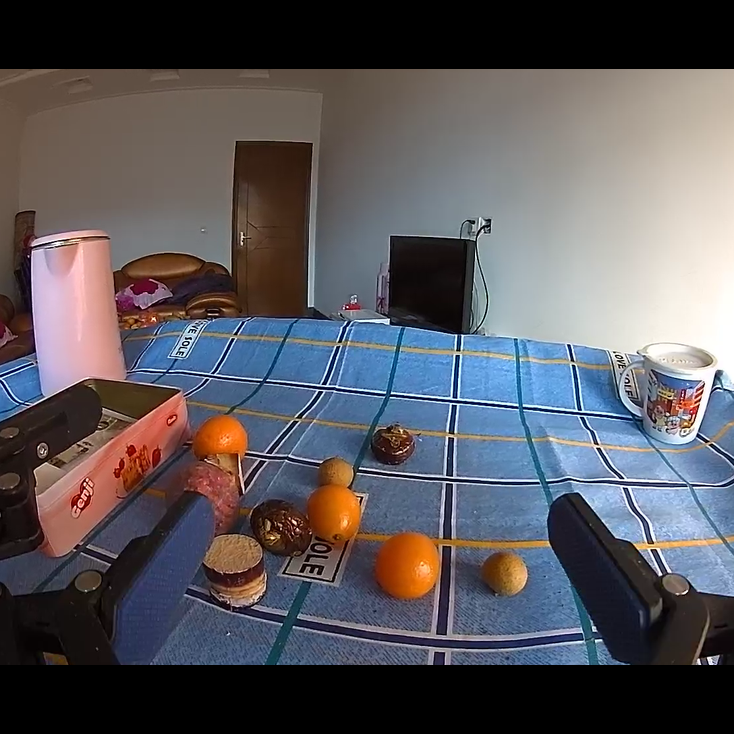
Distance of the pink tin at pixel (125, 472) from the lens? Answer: Approximately 26.6cm
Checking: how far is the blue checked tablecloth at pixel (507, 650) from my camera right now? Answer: Approximately 15.6cm
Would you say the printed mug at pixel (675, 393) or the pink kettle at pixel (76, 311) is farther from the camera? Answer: The pink kettle
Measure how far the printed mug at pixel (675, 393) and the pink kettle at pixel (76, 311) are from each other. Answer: Approximately 71.2cm
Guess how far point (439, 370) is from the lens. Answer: Approximately 49.6cm
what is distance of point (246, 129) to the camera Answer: Approximately 378.3cm
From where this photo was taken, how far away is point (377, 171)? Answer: Approximately 282.2cm
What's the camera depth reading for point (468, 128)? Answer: Approximately 177.1cm
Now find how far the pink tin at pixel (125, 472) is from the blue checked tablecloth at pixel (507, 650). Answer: Approximately 28.6cm
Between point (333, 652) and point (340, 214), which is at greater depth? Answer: Point (340, 214)
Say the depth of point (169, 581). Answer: Approximately 7.6cm
